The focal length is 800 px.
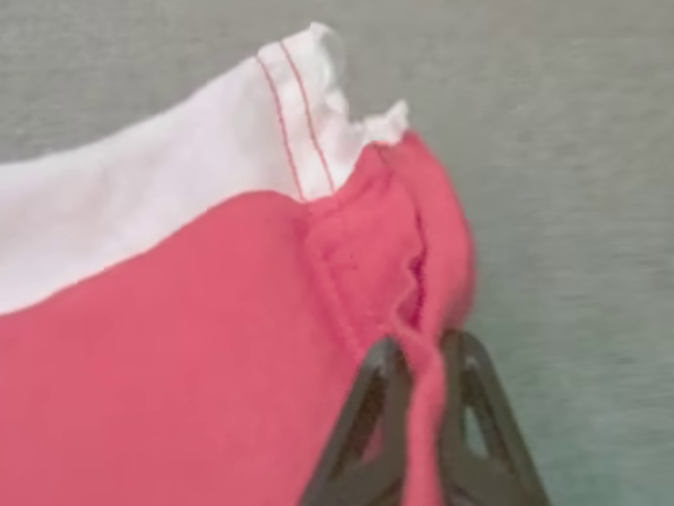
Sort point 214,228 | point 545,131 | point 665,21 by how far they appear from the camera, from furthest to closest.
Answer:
1. point 665,21
2. point 545,131
3. point 214,228

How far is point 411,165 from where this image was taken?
0.165 meters

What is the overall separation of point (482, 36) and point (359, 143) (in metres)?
0.075

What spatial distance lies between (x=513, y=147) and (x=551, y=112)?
2.0 centimetres

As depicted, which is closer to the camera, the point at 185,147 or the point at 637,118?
the point at 185,147

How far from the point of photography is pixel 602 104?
212 millimetres

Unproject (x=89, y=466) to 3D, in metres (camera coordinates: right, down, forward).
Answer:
(-0.044, 0.038, 0.145)

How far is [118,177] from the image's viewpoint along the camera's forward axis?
0.586 ft

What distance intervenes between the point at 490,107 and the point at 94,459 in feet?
0.424

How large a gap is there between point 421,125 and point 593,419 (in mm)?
89

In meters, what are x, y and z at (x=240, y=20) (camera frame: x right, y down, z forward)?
(-0.027, -0.066, 0.234)

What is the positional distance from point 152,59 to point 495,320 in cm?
11.9

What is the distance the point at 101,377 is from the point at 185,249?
0.031 m

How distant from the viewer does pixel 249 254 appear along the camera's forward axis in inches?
6.55

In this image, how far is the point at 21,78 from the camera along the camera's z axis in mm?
215

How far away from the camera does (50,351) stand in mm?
162

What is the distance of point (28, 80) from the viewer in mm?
215

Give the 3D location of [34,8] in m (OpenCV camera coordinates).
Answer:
(-0.085, -0.069, 0.239)

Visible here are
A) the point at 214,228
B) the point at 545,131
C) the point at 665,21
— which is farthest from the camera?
the point at 665,21

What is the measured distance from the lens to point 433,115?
0.206m

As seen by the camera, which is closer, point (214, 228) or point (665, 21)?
point (214, 228)

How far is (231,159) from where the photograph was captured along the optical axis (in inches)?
7.01
